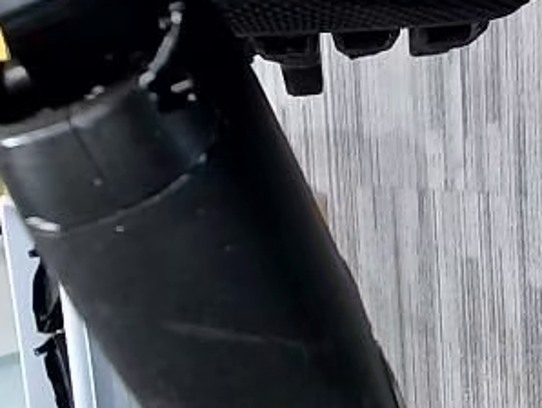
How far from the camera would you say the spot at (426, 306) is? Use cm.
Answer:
The camera is 82.5 centimeters from the spot at (426, 306).
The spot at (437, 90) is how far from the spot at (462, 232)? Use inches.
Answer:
approx 7.9 inches
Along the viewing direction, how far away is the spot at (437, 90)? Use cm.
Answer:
It's about 74.5 centimeters away.
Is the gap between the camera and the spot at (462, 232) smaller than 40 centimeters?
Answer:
no
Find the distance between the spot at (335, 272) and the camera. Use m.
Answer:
Its depth is about 0.073 meters.
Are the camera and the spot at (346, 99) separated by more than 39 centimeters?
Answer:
yes
